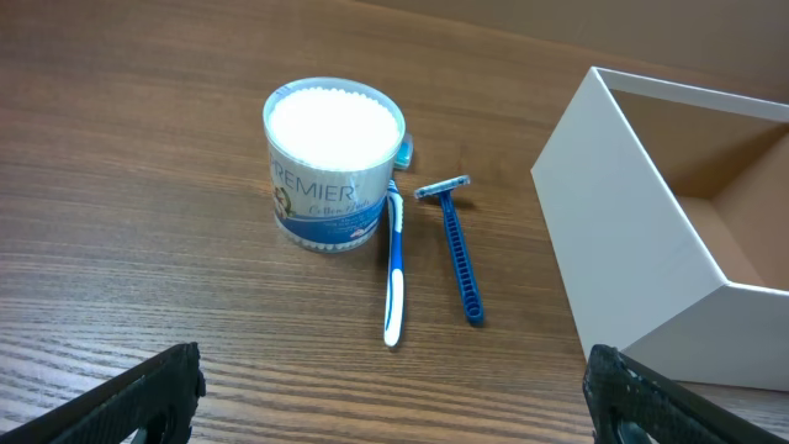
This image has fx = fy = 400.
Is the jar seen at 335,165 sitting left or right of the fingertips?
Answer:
left
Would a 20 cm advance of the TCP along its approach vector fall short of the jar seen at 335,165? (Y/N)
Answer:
N
